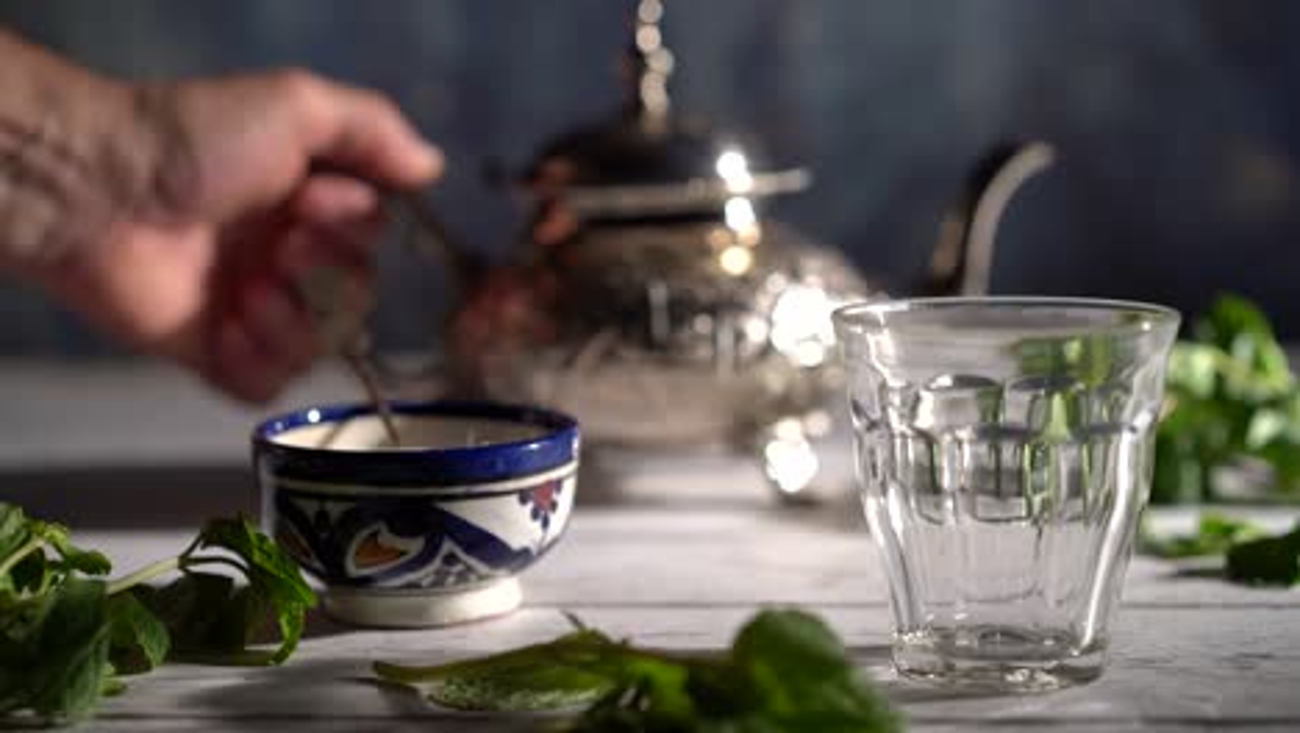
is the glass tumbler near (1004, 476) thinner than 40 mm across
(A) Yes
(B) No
B
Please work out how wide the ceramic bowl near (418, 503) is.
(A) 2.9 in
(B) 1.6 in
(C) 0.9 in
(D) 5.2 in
A
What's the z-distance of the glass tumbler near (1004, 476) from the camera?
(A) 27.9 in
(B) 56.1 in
A
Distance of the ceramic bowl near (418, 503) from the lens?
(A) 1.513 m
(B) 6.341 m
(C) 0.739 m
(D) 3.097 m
C
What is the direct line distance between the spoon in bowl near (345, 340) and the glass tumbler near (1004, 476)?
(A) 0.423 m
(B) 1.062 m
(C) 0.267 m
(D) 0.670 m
C
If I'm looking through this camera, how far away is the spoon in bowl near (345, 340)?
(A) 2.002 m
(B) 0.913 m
B
